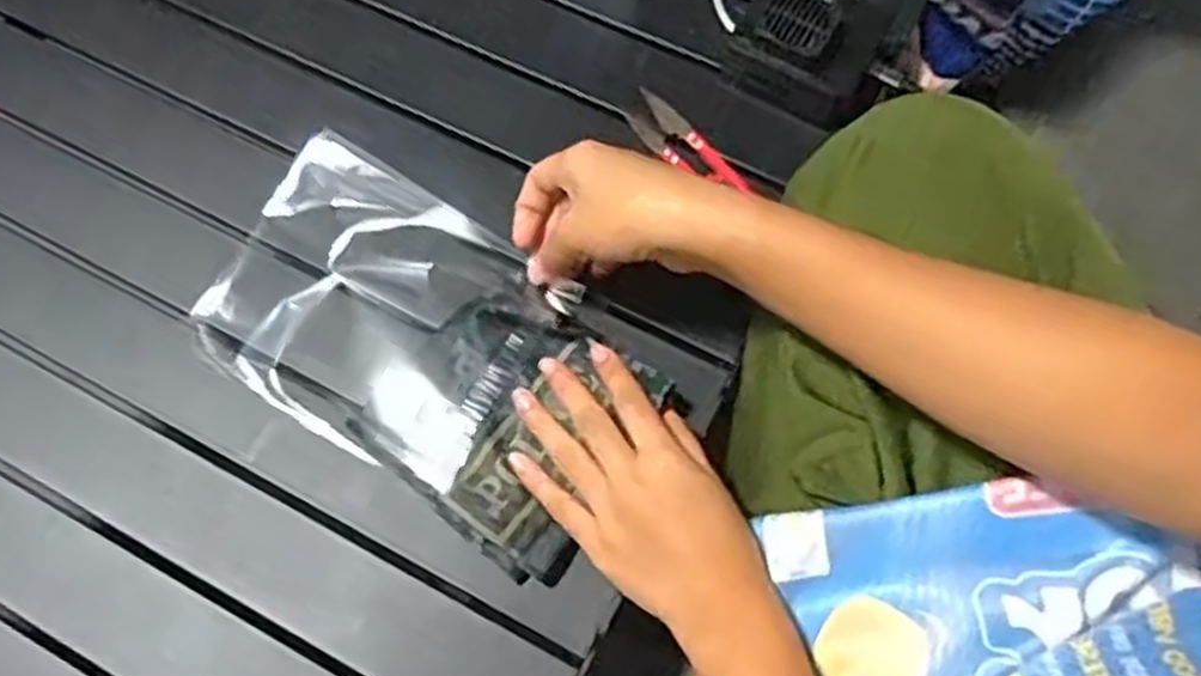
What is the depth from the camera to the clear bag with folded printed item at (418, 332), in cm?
49.2
